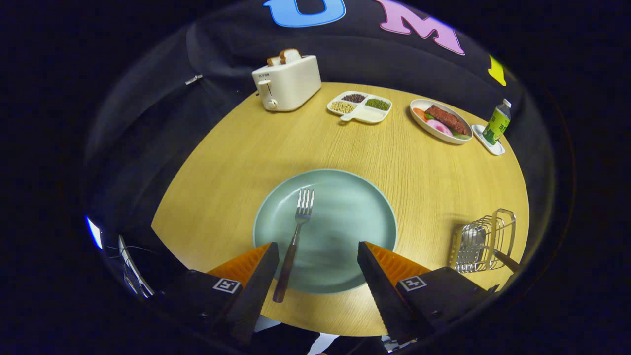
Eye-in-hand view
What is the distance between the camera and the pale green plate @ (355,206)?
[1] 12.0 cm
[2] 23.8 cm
[2]
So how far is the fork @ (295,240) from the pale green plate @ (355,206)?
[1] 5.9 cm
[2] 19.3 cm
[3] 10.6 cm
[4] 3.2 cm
[3]
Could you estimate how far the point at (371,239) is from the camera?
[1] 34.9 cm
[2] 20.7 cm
[2]
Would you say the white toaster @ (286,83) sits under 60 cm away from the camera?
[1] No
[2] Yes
[2]
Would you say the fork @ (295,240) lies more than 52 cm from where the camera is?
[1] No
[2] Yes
[1]
